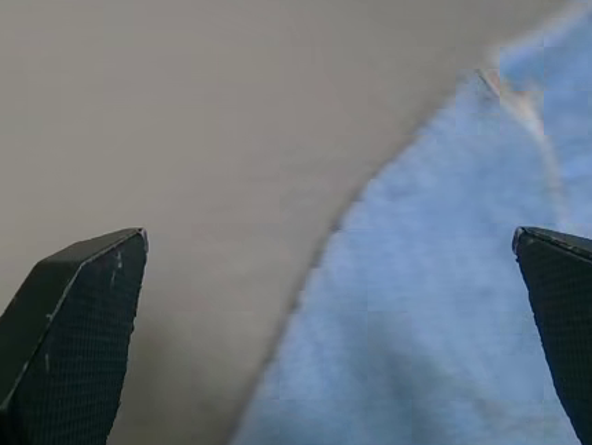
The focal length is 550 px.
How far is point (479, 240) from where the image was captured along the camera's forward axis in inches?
8.73

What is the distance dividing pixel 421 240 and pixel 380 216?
18 millimetres

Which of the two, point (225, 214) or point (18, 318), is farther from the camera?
point (225, 214)

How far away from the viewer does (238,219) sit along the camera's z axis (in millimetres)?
207

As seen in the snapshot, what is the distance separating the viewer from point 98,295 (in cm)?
8.0

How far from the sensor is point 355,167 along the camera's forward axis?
259 millimetres

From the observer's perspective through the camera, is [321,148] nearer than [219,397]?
No

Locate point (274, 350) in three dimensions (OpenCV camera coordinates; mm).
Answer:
(-7, 39, 167)

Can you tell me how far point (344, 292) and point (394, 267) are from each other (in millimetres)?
25

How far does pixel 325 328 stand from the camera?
16.7cm

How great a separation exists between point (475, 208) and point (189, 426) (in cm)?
15.2

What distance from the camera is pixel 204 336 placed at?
163 millimetres

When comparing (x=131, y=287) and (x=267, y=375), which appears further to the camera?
(x=267, y=375)

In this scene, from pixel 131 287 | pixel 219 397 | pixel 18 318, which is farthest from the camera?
pixel 219 397

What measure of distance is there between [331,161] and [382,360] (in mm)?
115

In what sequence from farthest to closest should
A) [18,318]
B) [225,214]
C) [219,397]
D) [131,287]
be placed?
[225,214]
[219,397]
[131,287]
[18,318]

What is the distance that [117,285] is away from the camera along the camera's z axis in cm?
9.0

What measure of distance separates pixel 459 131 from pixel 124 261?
21.9cm

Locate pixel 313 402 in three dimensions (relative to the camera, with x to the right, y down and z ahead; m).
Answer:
(0.005, 0.048, 0.148)

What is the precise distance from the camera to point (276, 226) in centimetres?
21.0

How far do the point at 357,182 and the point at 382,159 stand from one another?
3.0cm

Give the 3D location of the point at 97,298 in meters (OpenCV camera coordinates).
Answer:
(-0.029, 0.011, 0.080)

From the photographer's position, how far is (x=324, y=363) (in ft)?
0.519
